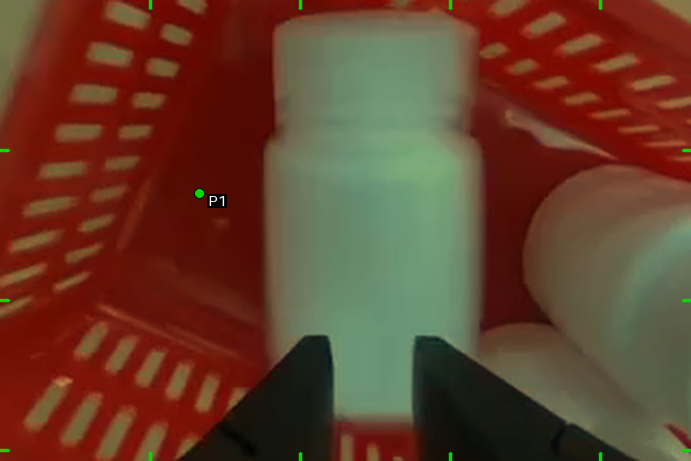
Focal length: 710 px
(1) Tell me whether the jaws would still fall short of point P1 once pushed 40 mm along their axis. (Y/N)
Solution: Y.
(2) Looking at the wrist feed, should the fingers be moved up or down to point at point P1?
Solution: Up.
